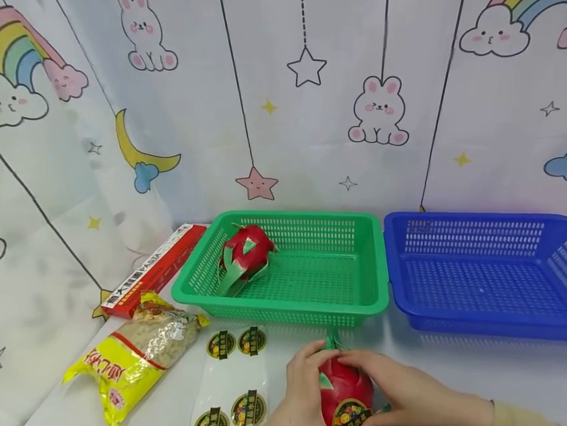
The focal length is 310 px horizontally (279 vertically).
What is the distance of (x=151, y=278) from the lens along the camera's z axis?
2.099 feet

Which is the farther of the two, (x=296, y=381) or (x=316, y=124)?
(x=316, y=124)

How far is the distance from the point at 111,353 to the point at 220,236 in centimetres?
28.7

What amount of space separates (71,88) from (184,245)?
15.55 inches

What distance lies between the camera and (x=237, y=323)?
55.6cm

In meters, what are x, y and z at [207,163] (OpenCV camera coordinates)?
(-0.175, -0.127, 0.725)

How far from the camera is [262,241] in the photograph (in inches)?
24.59

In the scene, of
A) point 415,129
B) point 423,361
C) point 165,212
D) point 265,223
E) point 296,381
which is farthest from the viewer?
point 165,212

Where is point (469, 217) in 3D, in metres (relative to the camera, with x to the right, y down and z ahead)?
(0.368, 0.009, 0.600)

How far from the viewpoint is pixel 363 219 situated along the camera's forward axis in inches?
24.82

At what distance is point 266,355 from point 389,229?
0.330m

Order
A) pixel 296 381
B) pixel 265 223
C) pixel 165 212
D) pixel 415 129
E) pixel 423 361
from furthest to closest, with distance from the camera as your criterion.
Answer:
pixel 165 212 > pixel 265 223 > pixel 415 129 > pixel 423 361 > pixel 296 381

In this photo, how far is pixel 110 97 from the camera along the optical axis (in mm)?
639

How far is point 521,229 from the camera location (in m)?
0.589

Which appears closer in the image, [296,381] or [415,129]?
[296,381]

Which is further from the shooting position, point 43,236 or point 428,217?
point 428,217

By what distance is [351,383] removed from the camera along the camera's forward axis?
37.1 centimetres

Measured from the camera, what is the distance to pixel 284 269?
66.1 cm

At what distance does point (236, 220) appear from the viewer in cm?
68.3

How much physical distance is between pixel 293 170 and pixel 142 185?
34.2 cm

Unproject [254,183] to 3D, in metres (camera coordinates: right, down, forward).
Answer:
(-0.068, -0.076, 0.732)

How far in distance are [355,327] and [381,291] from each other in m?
0.114

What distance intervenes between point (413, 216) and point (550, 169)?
0.270 metres
